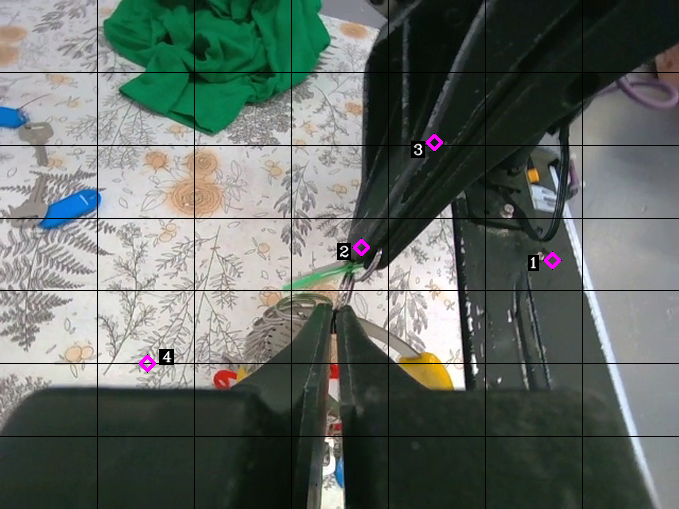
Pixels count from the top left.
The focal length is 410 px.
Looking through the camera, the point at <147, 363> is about 26.9 centimetres away.
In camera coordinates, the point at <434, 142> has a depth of 11.4 centimetres.
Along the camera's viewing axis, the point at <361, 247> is 13.2 centimetres out.
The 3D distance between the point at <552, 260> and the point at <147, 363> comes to 35.4 centimetres.
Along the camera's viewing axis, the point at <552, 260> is 38.7 centimetres out.
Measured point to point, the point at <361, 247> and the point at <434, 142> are 3.9 centimetres apart.
